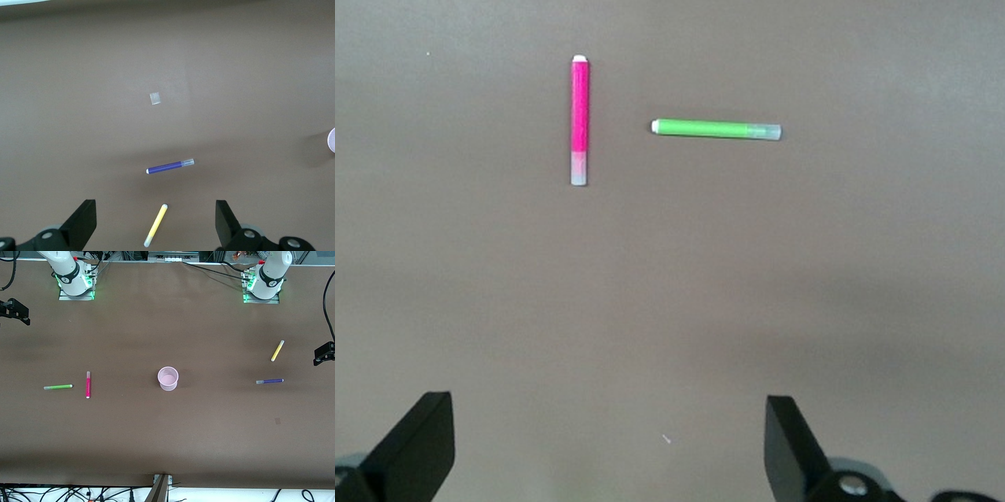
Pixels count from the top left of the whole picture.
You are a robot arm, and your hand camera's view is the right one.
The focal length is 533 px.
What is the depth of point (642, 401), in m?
0.62
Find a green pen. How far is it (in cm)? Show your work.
Location: (717, 129)
Opposite edges: (651, 126), (781, 133)
Span in the image = sqrt((781 - 651)**2 + (133 - 126)**2) = 130 px
Real span ~ 13.6 cm
Depth = focal length * real span / span in the image = 533 * 13.6 / 130 = 55.8 cm
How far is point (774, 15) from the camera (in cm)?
53.5
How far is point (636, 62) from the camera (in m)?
0.55
